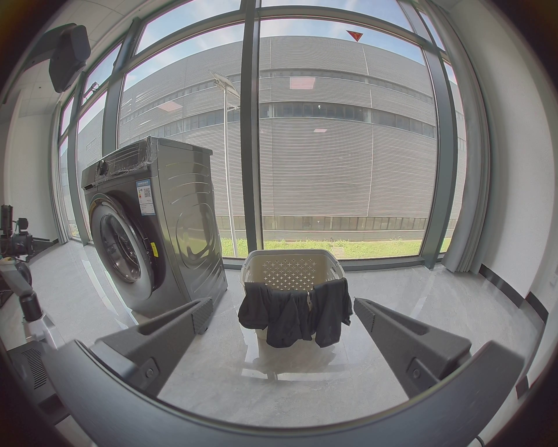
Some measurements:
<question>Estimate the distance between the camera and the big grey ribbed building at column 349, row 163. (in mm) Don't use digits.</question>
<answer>Eight hundred seventy-one millimetres</answer>
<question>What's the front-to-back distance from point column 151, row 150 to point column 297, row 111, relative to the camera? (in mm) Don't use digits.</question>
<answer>Four hundred fifty-eight millimetres</answer>
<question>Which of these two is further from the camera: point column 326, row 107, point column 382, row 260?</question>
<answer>Point column 382, row 260</answer>
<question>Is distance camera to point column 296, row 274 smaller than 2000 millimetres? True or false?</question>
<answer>True</answer>
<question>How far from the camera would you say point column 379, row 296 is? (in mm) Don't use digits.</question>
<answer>Seven hundred sixty-eight millimetres</answer>
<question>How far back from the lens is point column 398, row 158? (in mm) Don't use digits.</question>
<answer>Eight hundred twenty-eight millimetres</answer>
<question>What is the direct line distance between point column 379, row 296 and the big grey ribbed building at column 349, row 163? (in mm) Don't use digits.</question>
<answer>Eight hundred fifty-one millimetres</answer>
